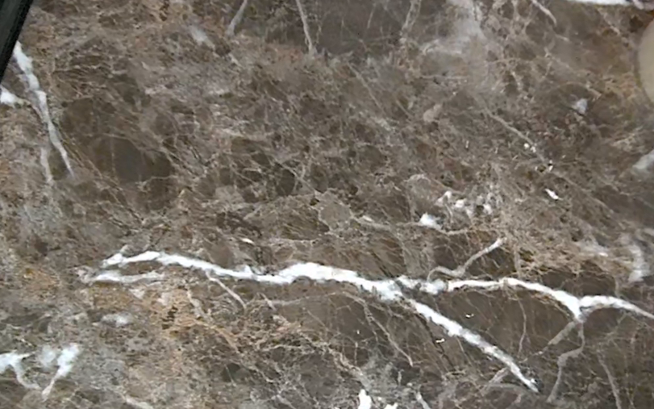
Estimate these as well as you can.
(1) Taking 60 centimetres as the threshold, is the spot at (289,348) beyond it from the camera?
[A] No [B] Yes
Solution: A
(2) Along the viewing direction, how far away is the spot at (490,341)?
[A] 27.0 centimetres [B] 58.2 centimetres
Solution: A
(3) What is the distance between the camera and the spot at (351,205)?
[A] 55.1 centimetres [B] 28.7 centimetres
Solution: B
(4) does the spot at (506,376) sit further than 20 centimetres away from the lens
[A] No [B] Yes
Solution: B
